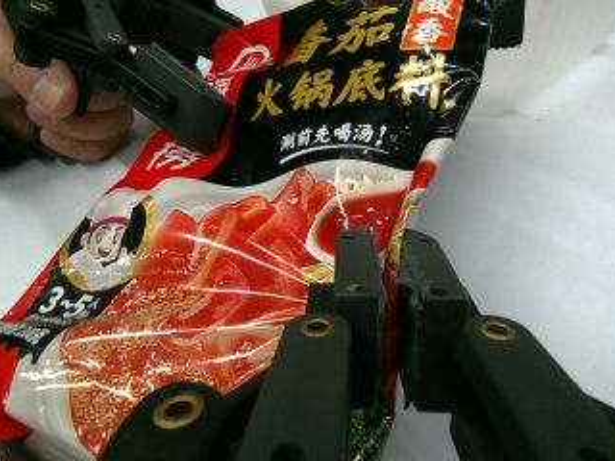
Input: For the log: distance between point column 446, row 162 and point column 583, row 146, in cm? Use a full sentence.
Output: In the real scene, point column 446, row 162 and point column 583, row 146 are separated by 6.5 centimeters, point to point.
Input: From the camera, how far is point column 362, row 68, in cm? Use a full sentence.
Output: Relative to the camera, point column 362, row 68 sits at a depth of 13.9 centimeters.
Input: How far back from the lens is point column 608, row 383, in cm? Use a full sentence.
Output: From the lens, point column 608, row 383 is about 11.5 centimeters away.
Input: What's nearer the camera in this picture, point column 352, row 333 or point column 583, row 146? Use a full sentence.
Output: When point column 352, row 333 and point column 583, row 146 are compared by distance to the camera, the closer is point column 352, row 333.
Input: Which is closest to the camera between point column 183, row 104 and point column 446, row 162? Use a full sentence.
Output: Checking point column 183, row 104 against point column 446, row 162, the one with less depth is point column 183, row 104.
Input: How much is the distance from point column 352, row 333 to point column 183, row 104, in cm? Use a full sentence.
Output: The straight-line distance between point column 352, row 333 and point column 183, row 104 is 12.9 centimeters.
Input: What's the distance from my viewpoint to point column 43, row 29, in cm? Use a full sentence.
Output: Relative to the camera, point column 43, row 29 sits at a depth of 17.5 centimeters.
